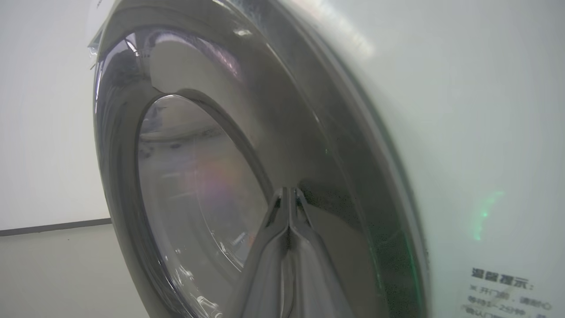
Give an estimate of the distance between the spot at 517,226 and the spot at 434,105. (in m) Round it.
0.07 m
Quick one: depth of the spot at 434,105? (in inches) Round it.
3 in
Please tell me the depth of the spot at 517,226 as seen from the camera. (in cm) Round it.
9 cm
